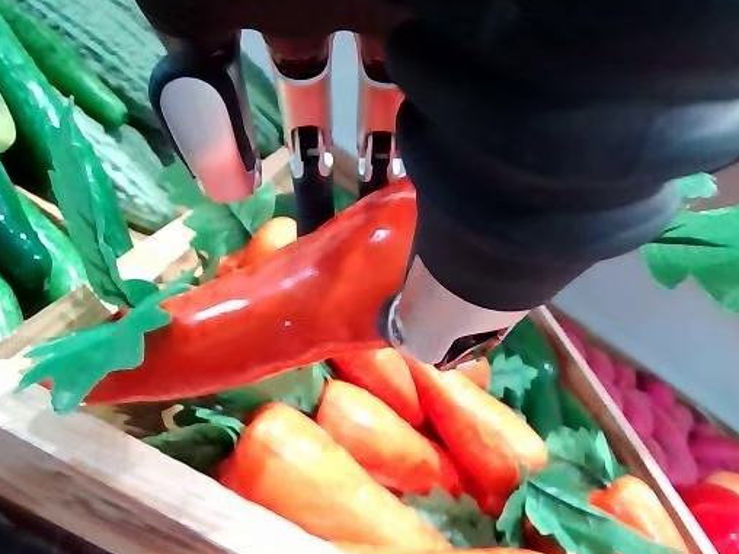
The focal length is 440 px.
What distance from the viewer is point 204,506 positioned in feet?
0.461

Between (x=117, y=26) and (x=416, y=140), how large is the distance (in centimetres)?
43.3

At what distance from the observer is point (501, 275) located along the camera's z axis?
75 millimetres

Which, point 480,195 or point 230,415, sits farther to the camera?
point 230,415

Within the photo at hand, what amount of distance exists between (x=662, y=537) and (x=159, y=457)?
10.71 inches

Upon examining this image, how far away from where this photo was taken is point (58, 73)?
1.085 ft

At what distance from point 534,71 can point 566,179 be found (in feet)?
0.046

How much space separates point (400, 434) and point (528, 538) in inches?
3.09

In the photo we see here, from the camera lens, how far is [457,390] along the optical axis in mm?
267

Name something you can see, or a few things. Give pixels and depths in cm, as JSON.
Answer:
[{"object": "carrot crate", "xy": [54, 450], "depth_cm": 12.9}]

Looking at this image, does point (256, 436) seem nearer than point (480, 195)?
No

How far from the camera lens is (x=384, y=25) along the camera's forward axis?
72 mm

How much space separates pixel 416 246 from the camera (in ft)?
0.275

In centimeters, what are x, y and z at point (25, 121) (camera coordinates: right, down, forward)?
(-22.5, -10.2, 28.3)

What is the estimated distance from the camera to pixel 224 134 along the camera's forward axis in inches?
4.38

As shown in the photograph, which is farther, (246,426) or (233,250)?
(233,250)

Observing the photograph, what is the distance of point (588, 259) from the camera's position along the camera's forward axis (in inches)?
2.71

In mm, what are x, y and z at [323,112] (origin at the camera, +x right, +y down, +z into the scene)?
(-16, -57, 152)
